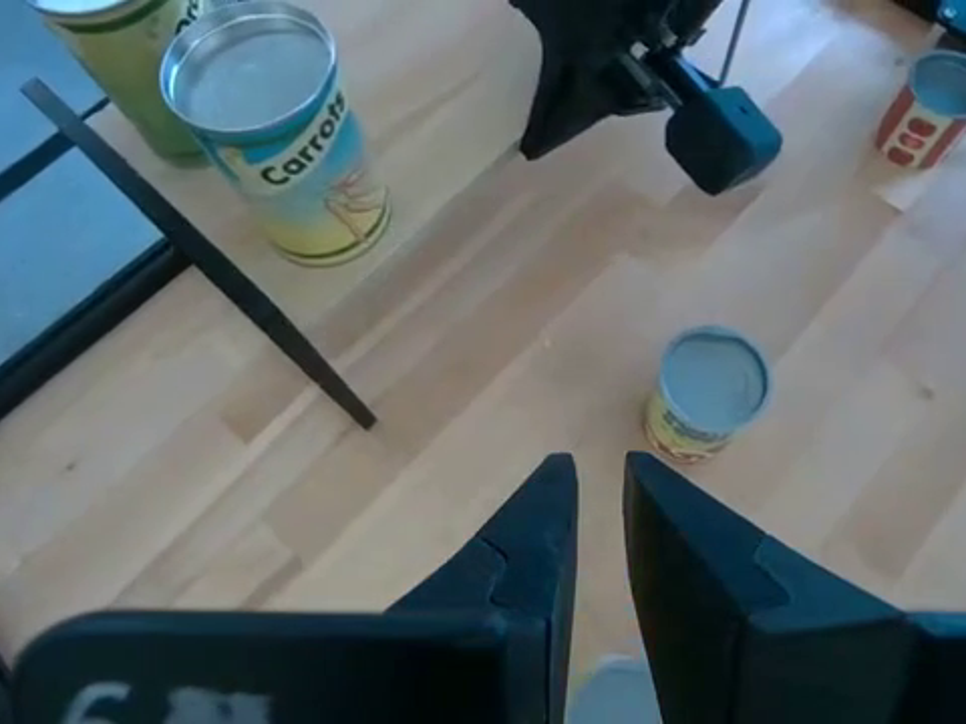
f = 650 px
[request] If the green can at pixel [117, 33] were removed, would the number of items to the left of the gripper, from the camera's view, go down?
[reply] yes
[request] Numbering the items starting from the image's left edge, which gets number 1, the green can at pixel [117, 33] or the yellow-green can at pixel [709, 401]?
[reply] the green can
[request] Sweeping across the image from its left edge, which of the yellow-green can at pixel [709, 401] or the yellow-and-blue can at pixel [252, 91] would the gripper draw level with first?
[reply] the yellow-and-blue can
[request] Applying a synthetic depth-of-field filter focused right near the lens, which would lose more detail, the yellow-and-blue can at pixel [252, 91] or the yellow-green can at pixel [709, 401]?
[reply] the yellow-green can
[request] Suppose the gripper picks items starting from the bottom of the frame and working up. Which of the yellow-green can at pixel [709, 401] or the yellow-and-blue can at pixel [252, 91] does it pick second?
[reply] the yellow-and-blue can
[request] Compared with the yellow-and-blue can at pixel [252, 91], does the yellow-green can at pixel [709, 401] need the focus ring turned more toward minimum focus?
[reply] no
